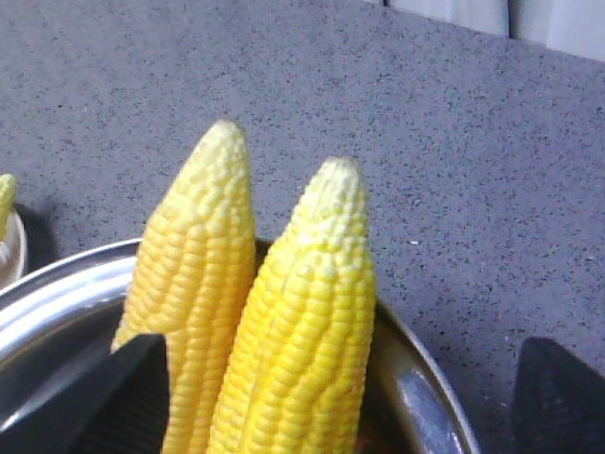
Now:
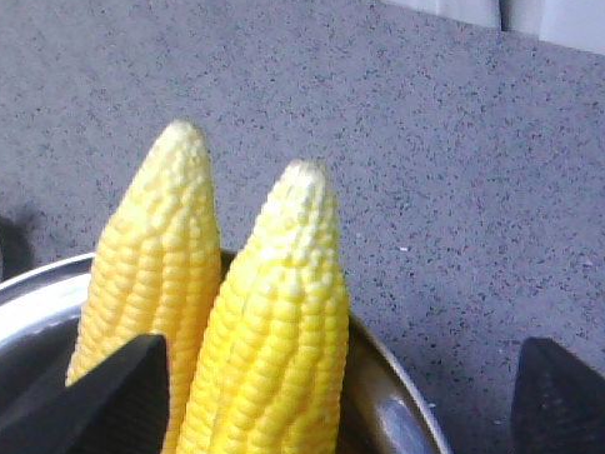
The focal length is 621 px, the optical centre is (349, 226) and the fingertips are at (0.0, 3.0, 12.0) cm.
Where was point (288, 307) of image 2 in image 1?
[323, 287]
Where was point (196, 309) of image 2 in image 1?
[235, 290]
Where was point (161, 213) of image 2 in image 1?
[206, 202]
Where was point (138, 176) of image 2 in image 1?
[184, 170]
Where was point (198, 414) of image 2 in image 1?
[237, 383]
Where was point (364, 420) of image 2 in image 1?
[385, 393]
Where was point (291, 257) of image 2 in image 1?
[327, 242]
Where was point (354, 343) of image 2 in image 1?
[377, 323]
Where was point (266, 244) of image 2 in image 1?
[304, 231]
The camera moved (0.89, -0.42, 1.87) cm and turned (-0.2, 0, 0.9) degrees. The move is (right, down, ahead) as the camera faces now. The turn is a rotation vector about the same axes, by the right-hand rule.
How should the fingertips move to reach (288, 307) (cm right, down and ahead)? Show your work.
Same point in image 1: (323, 287)
Lens distortion: small
With the camera's turn undone = (323, 287) rotated by (0.2, 0, -0.9) degrees = (324, 285)
Disparity in x = 324 − 288 = 36 px
Pixels from centre = 324 − 349 = -25 px
Depth = (focal length × move right − pixels from centre × move ahead) / disparity = (621 × 0.89 − (-25) × 1.87) / 36 = (552.69 − (-46.75)) / 36 = 599.44 / 36 = 16.7 cm
Right of the camera = (x − centre x) × depth / focal length = (288 − 349) × 16.7 / 621 = -1.6 cm
Down from the camera = (y − centre y) × depth / focal length = (307 − 226) × 16.7 / 621 = 2.2 cm
From the fingertips = (right, down, depth) − fingertips = (-1.6, 2.2, 16.7) − (0.0, 3.0, 12.0) = (-1.6, -0.8, 4.7) cm
If I closed now, would that point be between the fingertips? no
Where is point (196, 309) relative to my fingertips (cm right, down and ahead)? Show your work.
Same point in image 1: (235, 290)
Lens distortion: small
With the camera's turn undone = (235, 290) rotated by (0.2, 0, -0.9) degrees = (236, 290)
Disparity in x = 236 − 196 = 40 px
Pixels from centre = 236 − 349 = -113 px
Depth = (focal length × move right − pixels from centre × move ahead) / disparity = (621 × 0.89 − (-113) × 1.87) / 40 = (552.69 − (-211.31)) / 40 = 764 / 40 = 19.1 cm
Right of the camera = (x − centre x) × depth / focal length = (196 − 349) × 19.1 / 621 = -4.7 cm
Down from the camera = (y − centre y) × depth / focal length = (309 − 226) × 19.1 / 621 = 2.6 cm
From the fingertips = (right, down, depth) − fingertips = (-4.7, 2.6, 19.1) − (0.0, 3.0, 12.0) = (-4.7, -0.4, 7.1) cm
If I closed now, would that point be between the fingertips? no
